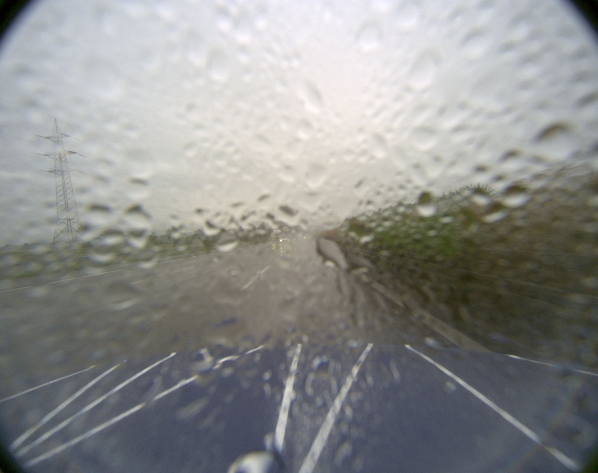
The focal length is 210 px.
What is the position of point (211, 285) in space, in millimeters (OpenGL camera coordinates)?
(-3183, -1670, -7526)

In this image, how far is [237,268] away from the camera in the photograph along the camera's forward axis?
11153 millimetres

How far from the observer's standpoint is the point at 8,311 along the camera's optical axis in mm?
5375

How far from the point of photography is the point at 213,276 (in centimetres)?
933

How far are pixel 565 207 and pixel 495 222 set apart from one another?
3.65 feet

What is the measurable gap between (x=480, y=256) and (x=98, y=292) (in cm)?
1073

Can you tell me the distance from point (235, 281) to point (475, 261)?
7226 mm

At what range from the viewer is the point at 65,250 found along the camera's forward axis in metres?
59.1

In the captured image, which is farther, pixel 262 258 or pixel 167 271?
pixel 262 258

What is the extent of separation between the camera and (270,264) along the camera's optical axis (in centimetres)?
1278

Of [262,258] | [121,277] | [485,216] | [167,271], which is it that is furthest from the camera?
[262,258]

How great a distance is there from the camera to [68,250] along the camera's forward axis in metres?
58.5

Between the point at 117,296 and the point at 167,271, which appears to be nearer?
the point at 117,296

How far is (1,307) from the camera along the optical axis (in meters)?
5.78

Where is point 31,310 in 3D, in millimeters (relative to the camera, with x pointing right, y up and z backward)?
(-6917, -1848, -5402)

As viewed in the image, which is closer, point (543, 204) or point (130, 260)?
point (543, 204)

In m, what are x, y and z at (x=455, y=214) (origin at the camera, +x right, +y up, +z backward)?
(3.32, 0.52, -4.48)

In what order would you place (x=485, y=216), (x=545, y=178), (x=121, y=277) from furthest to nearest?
1. (x=121, y=277)
2. (x=485, y=216)
3. (x=545, y=178)

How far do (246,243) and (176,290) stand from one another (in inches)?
1760

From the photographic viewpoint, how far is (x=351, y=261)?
1197cm

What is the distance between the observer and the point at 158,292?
6753 mm

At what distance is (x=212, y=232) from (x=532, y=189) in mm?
74078

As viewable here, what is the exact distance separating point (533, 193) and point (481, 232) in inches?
40.3
